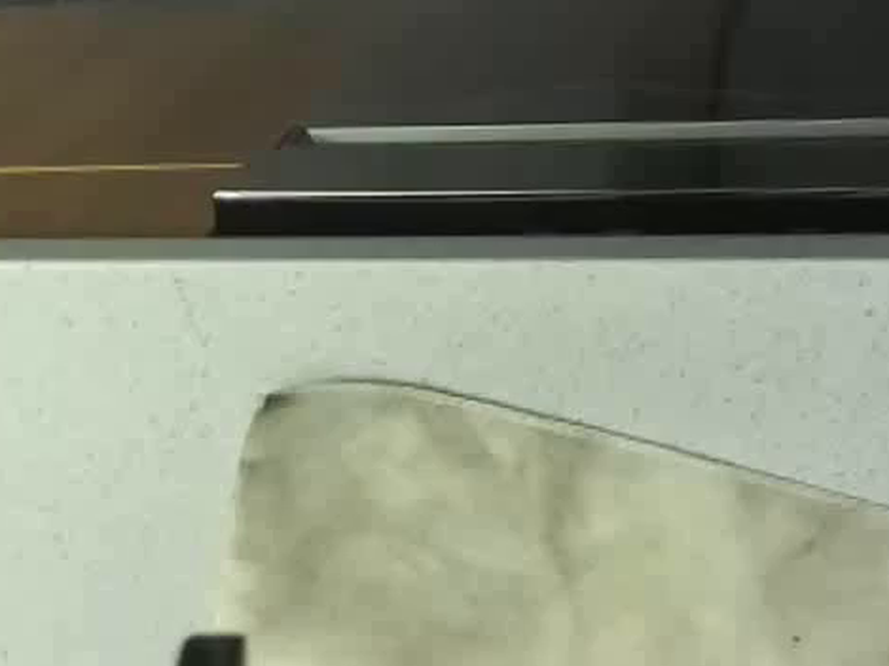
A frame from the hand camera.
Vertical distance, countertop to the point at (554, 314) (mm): 0
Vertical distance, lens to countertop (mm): 472
